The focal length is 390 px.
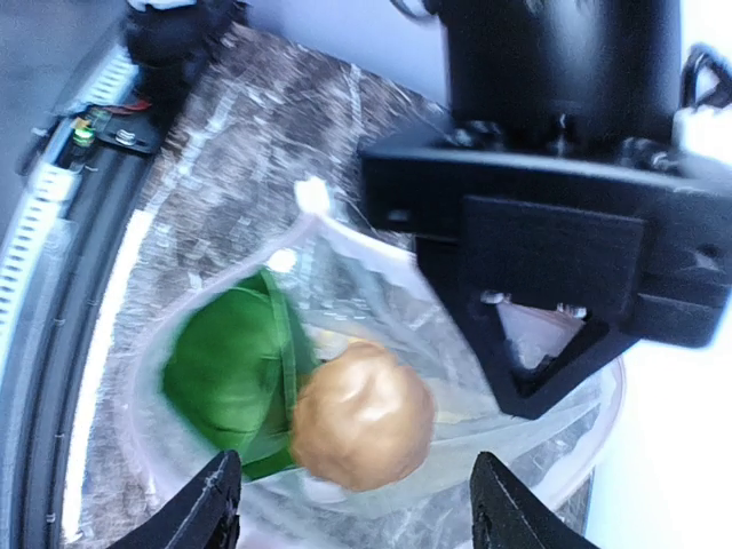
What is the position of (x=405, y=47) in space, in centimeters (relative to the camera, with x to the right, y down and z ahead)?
(7.7, -35.1, 53.1)

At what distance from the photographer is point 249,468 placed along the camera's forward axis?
0.158m

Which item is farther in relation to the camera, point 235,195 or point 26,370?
point 235,195

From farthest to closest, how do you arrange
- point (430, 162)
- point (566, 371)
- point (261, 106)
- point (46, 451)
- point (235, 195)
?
1. point (261, 106)
2. point (235, 195)
3. point (46, 451)
4. point (566, 371)
5. point (430, 162)

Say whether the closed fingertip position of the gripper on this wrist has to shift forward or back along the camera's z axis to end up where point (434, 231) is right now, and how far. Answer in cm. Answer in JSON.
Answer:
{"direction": "back", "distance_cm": 3.4}

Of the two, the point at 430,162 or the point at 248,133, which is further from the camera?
the point at 248,133

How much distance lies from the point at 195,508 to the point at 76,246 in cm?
35.8

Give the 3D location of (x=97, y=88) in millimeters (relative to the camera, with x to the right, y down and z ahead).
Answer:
(-308, -223, 361)

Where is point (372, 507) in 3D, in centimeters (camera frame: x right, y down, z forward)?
(1.8, 24.5, 36.4)

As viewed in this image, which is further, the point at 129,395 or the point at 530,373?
the point at 129,395

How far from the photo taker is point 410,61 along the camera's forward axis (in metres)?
0.552

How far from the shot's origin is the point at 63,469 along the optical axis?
0.258m

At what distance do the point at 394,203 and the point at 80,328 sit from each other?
362 millimetres

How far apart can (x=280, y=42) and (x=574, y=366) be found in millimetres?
559

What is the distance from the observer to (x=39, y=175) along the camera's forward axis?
0.313m

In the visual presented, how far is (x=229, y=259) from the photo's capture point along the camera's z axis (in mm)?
380

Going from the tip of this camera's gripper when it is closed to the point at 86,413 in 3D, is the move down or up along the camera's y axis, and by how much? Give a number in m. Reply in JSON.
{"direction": "down", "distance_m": 0.074}

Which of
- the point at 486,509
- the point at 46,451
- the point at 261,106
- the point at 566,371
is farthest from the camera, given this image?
the point at 261,106

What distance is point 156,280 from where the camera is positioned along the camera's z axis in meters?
0.345

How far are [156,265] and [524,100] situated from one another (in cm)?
36.4

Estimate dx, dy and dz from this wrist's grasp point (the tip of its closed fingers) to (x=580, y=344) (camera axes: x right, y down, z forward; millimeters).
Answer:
(62, -33, 2)

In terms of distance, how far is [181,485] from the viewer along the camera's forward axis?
0.300 m

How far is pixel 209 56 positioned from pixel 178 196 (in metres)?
0.211

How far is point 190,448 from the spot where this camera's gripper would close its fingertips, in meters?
0.289

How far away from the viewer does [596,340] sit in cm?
8.7

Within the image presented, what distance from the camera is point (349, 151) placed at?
478 mm

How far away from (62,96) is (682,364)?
3.031 feet
